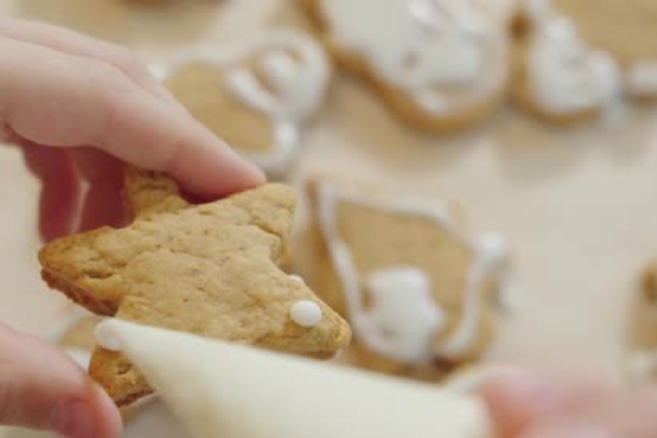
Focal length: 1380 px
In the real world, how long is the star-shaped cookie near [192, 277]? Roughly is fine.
I'd guess 55 mm.

